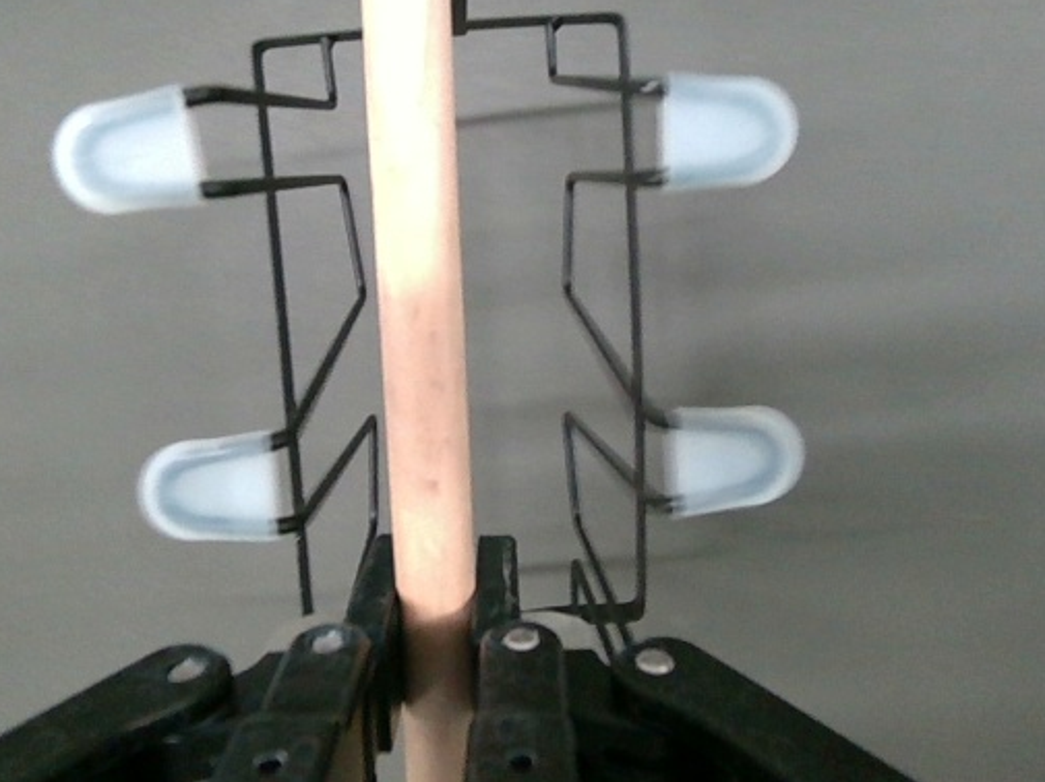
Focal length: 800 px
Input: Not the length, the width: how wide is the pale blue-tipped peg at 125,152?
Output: Best guess: 28 millimeters.
